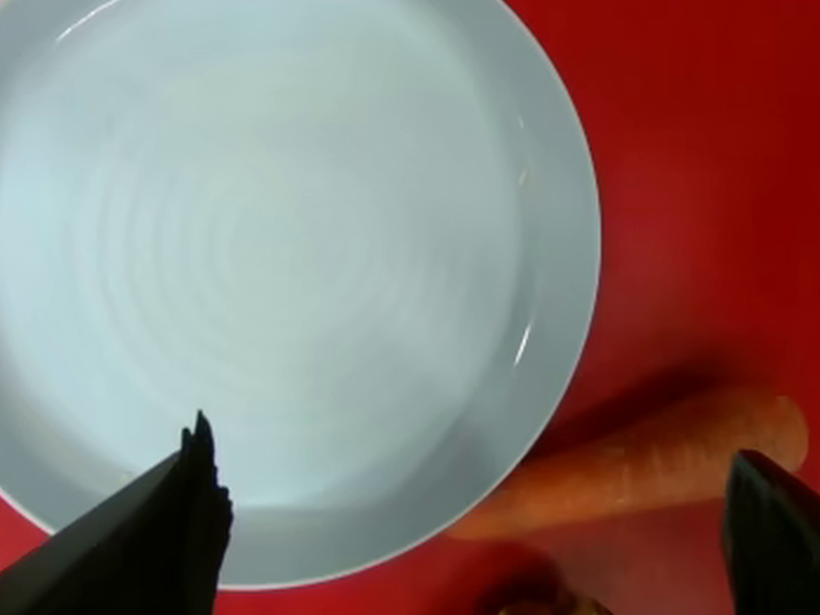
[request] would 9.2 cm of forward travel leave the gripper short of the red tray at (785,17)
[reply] Yes.
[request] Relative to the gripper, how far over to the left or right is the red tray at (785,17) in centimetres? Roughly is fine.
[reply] 12 to the right
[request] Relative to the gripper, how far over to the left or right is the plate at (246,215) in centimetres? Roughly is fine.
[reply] 7 to the left
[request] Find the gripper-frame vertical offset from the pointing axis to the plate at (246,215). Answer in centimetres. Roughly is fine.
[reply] 2 down
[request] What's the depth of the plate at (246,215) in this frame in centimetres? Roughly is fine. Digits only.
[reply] 22
